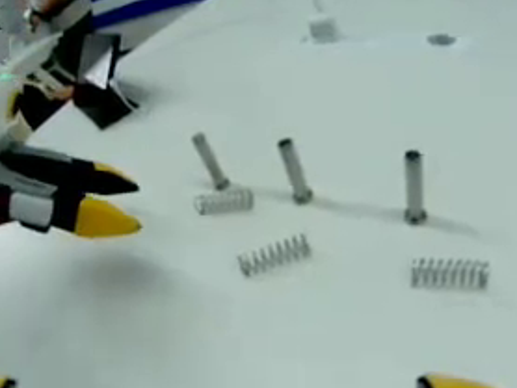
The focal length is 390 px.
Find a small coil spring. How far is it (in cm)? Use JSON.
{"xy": [283, 251], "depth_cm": 27.9}
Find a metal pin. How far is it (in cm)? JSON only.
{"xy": [289, 153], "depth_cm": 28.0}
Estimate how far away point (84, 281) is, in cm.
34.2
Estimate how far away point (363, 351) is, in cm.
20.4
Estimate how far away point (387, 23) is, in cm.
50.0
